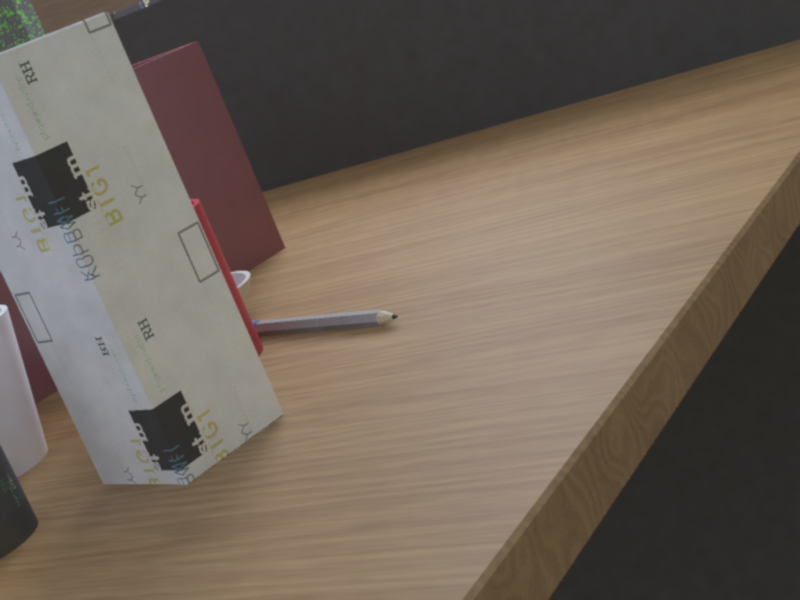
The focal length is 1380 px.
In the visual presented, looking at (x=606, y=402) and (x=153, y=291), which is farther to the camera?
(x=153, y=291)

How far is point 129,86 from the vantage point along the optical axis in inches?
24.83

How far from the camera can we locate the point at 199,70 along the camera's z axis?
3.373 ft

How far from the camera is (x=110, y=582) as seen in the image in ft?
1.831

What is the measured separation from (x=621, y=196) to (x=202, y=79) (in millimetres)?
359

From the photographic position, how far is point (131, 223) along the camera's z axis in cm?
62.5

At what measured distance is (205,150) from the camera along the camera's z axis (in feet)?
3.360

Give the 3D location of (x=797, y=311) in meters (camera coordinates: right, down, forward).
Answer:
(0.335, 0.010, 1.168)

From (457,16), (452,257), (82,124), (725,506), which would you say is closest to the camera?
(82,124)

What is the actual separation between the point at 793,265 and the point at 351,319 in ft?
1.716

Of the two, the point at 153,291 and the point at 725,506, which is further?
the point at 725,506

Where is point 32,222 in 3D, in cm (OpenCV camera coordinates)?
(-16.4, -3.5, 61.7)

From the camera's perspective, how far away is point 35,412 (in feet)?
2.536

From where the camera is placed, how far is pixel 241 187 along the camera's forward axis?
104.6 centimetres

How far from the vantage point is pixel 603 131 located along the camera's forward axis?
3.377ft

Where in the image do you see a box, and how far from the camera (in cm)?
[118,267], 61.8 cm

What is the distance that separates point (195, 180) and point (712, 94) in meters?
0.382

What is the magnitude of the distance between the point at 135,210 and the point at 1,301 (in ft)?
0.976
